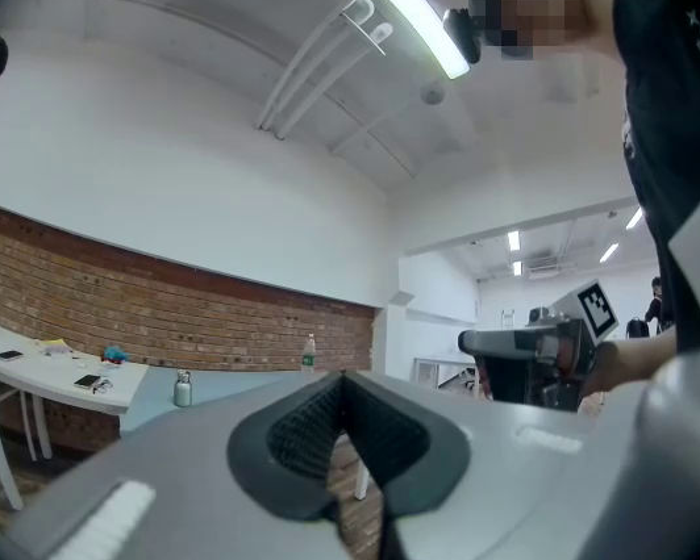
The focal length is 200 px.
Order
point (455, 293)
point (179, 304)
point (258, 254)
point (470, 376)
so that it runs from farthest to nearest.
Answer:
1. point (455, 293)
2. point (470, 376)
3. point (258, 254)
4. point (179, 304)

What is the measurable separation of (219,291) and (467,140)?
2804 mm

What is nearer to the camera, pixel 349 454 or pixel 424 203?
pixel 349 454

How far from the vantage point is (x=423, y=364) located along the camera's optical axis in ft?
8.79

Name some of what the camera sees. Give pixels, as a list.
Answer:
- long fluorescent tube [399,1]

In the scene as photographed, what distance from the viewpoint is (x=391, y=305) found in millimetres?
2139

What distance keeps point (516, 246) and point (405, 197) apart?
2494 mm

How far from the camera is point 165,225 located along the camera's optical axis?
2.860ft

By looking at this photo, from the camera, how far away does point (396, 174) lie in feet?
7.49

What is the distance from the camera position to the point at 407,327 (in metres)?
2.38

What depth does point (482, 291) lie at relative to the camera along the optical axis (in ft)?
16.28

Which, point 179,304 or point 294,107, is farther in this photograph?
point 294,107

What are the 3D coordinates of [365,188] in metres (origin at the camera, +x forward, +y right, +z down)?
(2.243, 0.181, -1.090)

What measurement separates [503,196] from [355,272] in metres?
1.59

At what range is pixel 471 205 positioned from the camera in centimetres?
171.0

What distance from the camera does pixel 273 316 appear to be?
4.609 ft

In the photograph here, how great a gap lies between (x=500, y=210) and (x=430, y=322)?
193.5 centimetres

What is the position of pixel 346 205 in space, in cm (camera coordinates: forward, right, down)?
(196.9, -3.3, -76.4)
